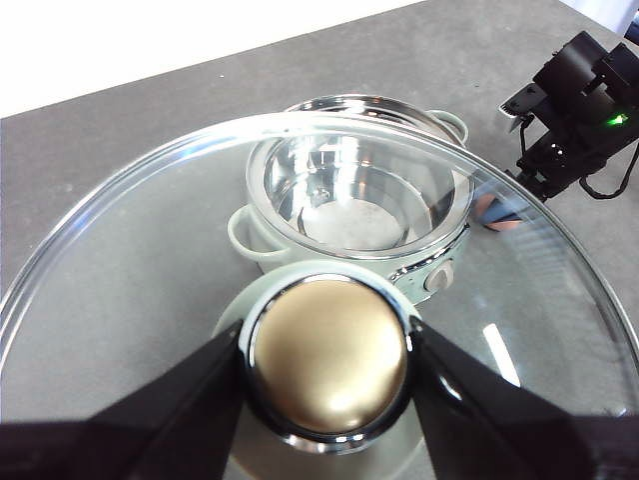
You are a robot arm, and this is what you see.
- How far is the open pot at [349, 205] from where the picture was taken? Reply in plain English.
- 19.0 inches or so.
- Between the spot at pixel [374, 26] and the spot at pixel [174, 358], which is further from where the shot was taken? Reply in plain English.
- The spot at pixel [374, 26] is the farther one.
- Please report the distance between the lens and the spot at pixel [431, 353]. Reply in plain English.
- The camera is 4.1 inches from the spot at pixel [431, 353].
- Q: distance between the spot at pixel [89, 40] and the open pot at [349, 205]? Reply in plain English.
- approx 19.9 inches
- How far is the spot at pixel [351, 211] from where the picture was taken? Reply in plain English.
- About 18.9 inches.
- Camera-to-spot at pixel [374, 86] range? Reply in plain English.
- 30.4 inches.
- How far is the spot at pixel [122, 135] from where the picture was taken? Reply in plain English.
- Maybe 26.9 inches.
